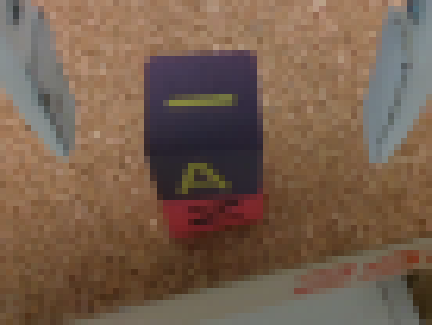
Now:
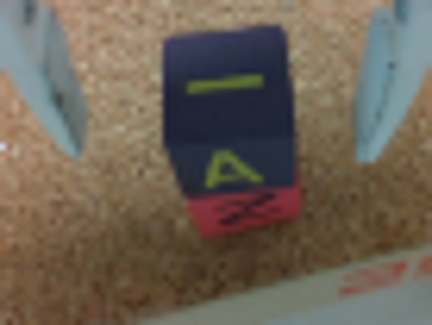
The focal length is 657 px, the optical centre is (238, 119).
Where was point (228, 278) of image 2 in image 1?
[195, 274]
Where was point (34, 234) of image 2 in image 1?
[14, 229]
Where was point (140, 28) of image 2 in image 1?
[119, 42]
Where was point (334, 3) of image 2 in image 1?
[298, 28]
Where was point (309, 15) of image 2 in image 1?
[276, 39]
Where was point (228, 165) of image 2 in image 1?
[201, 173]
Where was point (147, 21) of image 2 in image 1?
[125, 37]
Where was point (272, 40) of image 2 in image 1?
[243, 64]
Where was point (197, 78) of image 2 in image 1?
[175, 95]
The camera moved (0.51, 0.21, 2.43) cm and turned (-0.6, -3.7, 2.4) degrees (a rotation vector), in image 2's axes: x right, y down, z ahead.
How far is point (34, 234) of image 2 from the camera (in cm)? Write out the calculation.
Same point in image 1: (14, 229)
Lens distortion: small
Corrected for the turn = (14, 229) rotated by (0.6, 3.7, -2.4) degrees = (65, 228)
Disparity in x = 65 - 34 = 31 px
Pixels from centre = 65 - 238 = -173 px
Depth = (focal length * move right - pixels from centre * move ahead) / disparity = (657 * 0.51 - (-173) * 2.43) / 31 = (335.07 - (-420.39)) / 31 = 755.46 / 31 = 24.4 cm
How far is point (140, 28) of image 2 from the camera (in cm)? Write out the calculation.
Same point in image 1: (119, 42)
Lens distortion: small
Corrected for the turn = (119, 42) rotated by (0.6, 3.7, -2.4) degrees = (159, 40)
Disparity in x = 159 - 140 = 19 px
Pixels from centre = 159 - 238 = -79 px
Depth = (focal length * move right - pixels from centre * move ahead) / disparity = (657 * 0.51 - (-79) * 2.43) / 19 = (335.07 - (-191.97)) / 19 = 527.04 / 19 = 27.7 cm
